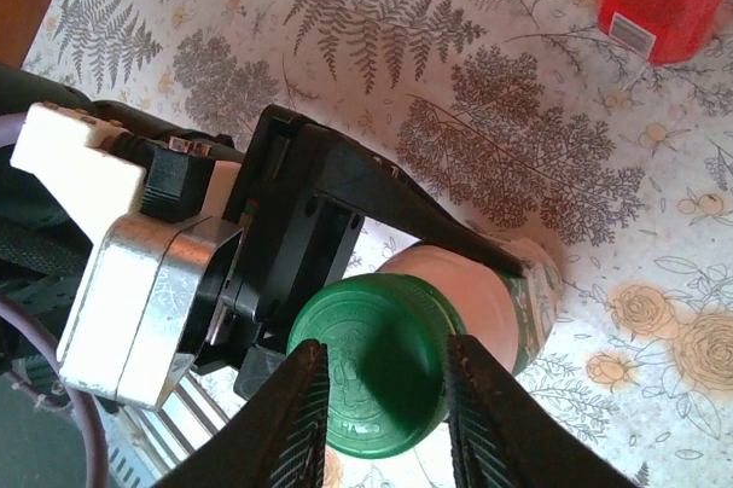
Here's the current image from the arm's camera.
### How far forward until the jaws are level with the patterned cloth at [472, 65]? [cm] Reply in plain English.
Ignoring sideways offset, the patterned cloth at [472, 65] is ahead of the fingertips along the approach axis by 24.1 cm.

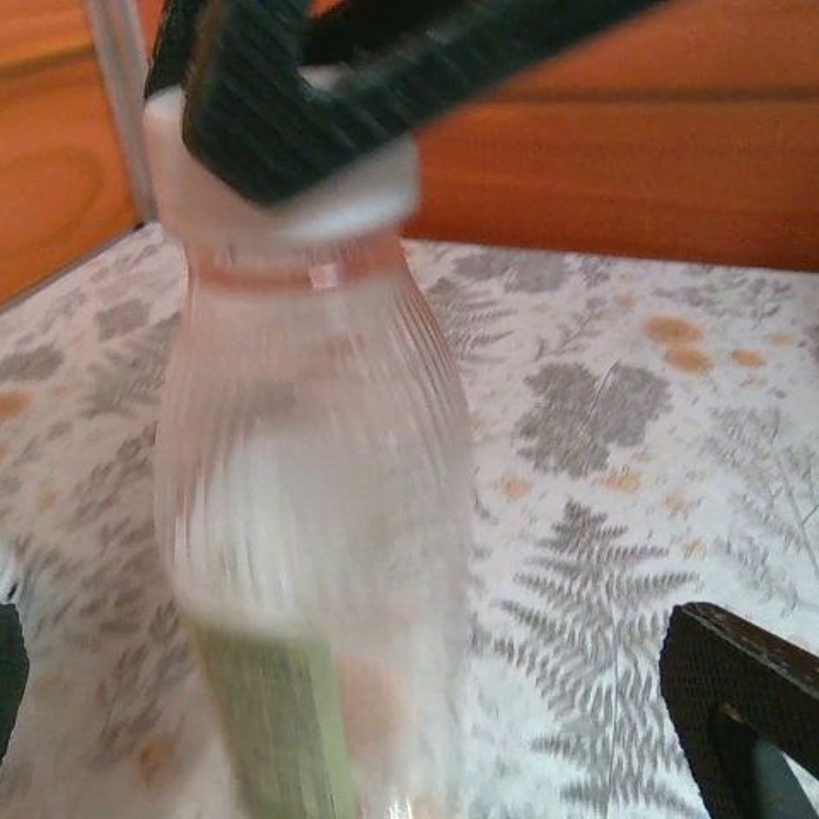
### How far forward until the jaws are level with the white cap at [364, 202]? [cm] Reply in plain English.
Ignoring sideways offset, the white cap at [364, 202] is ahead of the fingertips along the approach axis by 1.8 cm.

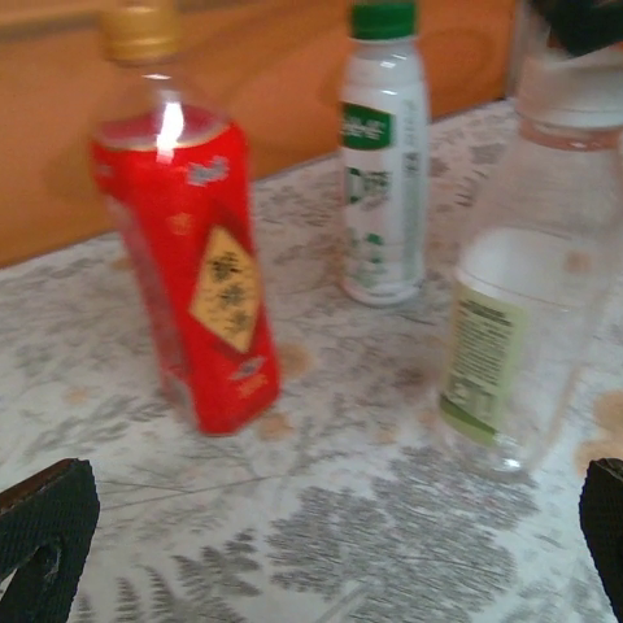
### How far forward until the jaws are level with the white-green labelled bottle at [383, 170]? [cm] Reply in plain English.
Ignoring sideways offset, the white-green labelled bottle at [383, 170] is ahead of the fingertips along the approach axis by 25.2 cm.

